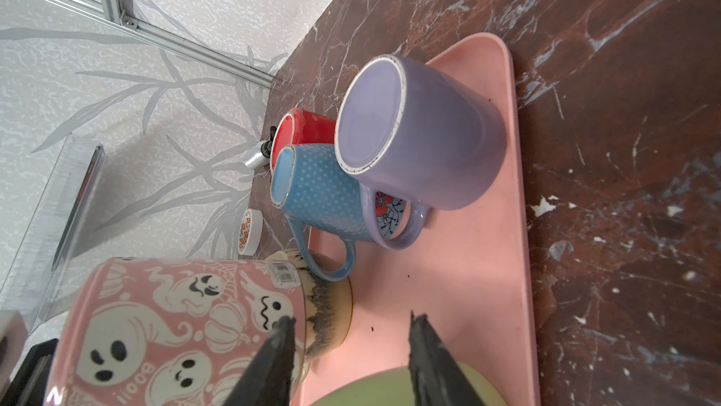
Suppose the ghost mug near <179, 341> and the blue dotted mug near <317, 190> swapped spots. In the image, which side of the blue dotted mug near <317, 190> would the ghost mug near <179, 341> then be on: left or right?
right
Considering only the beige mug near <328, 312> and the ghost mug near <179, 341>, is the ghost mug near <179, 341> in the background or the foreground?
the foreground
Rotate the picture 270 degrees clockwise. Does the beige mug near <328, 312> end up below or above the ghost mug near <179, 341>?
above
After turning the picture upside down, would the ghost mug near <179, 341> end up nearer the top edge than the blue dotted mug near <317, 190>?
yes
First claim: the ghost mug near <179, 341> is not nearer the camera than the beige mug near <328, 312>. Second claim: the beige mug near <328, 312> is not nearer the camera than the ghost mug near <179, 341>. Which is mistaken, the first claim or the second claim?
the first claim
